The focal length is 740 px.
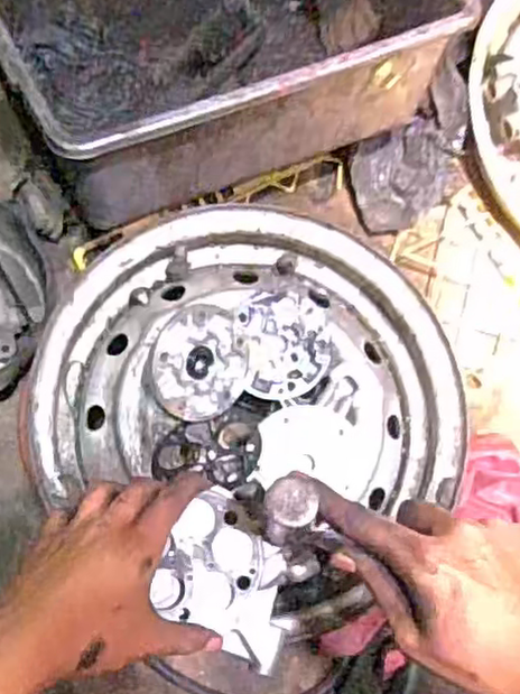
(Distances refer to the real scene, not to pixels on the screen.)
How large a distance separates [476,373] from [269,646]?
1.406 ft

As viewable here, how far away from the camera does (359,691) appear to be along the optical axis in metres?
0.68

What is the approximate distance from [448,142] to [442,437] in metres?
0.35

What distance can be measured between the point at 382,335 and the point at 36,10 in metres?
0.47

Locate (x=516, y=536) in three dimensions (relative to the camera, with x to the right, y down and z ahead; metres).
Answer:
(0.130, 0.098, 0.388)

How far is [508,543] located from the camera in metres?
0.38

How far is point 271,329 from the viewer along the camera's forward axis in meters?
0.63

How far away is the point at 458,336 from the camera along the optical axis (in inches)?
32.48

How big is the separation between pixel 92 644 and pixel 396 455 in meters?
0.35

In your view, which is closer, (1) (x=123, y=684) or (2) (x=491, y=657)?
(2) (x=491, y=657)

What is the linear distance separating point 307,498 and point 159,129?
0.35 metres

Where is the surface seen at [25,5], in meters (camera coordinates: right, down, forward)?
(-0.231, -0.328, 0.764)

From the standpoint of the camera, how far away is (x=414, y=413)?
2.185ft

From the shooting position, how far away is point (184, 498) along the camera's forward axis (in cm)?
46.0

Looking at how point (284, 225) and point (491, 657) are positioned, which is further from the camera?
point (284, 225)

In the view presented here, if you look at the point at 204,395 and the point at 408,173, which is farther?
the point at 408,173

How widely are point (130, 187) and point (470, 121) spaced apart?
0.38 metres

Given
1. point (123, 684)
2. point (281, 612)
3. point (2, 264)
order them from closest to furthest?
point (281, 612) → point (123, 684) → point (2, 264)

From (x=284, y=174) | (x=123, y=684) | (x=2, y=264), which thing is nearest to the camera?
(x=123, y=684)

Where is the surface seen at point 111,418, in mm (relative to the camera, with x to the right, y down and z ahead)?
(-121, 59, 596)

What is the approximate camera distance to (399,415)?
0.67 metres

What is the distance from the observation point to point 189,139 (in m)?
0.68

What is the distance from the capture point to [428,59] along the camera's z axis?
2.375ft
